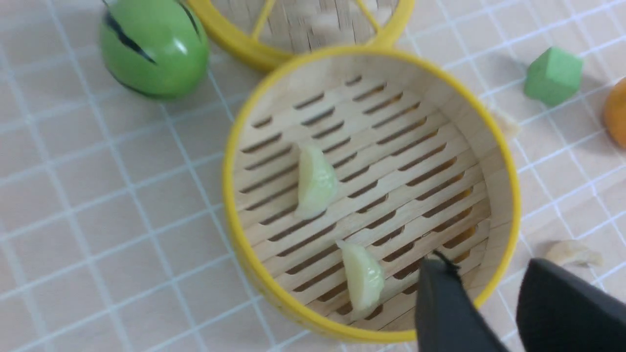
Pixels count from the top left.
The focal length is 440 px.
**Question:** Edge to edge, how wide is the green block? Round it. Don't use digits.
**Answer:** Two inches

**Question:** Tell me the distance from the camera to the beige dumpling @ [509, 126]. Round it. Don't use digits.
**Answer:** Sixteen inches

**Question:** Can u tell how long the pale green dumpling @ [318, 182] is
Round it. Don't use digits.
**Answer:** Two inches

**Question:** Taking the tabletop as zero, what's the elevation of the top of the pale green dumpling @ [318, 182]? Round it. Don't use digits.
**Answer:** Two inches

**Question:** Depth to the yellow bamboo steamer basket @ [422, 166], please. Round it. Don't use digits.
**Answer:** Fourteen inches

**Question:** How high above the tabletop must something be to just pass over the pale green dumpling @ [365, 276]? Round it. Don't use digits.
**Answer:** Two inches

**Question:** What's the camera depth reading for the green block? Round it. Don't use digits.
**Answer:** Sixteen inches

